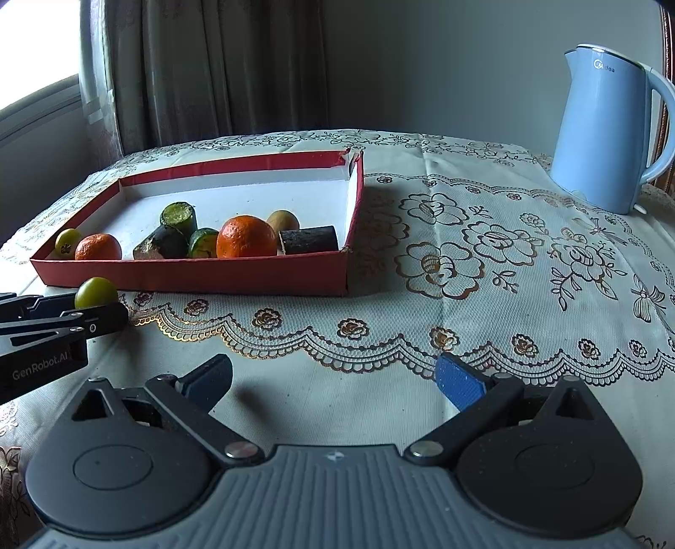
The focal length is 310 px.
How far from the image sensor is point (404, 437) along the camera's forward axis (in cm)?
12.5

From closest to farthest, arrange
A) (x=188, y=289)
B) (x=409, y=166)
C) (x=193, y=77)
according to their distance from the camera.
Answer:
(x=188, y=289) < (x=409, y=166) < (x=193, y=77)

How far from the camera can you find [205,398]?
99 mm

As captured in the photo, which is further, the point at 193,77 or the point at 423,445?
the point at 193,77

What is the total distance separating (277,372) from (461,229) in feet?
0.637

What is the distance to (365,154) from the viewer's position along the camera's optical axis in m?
0.425

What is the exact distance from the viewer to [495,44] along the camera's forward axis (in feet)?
2.219

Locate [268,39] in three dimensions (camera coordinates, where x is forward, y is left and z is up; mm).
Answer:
(874, 235, 867)

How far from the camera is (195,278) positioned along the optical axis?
0.193 m

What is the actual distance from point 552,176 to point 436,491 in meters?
0.494

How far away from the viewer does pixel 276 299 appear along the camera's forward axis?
0.658 feet

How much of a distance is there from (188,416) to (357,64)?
4.177ft

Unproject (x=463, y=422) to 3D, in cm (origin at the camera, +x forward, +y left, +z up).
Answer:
(6.4, -3.0, -3.3)

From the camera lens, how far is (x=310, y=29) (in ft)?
3.142

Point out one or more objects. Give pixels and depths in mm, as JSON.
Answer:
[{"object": "embroidered tablecloth", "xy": [464, 254], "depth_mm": 229}]

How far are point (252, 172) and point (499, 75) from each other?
894mm

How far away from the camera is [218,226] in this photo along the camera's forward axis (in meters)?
0.275

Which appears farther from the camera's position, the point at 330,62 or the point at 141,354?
the point at 330,62
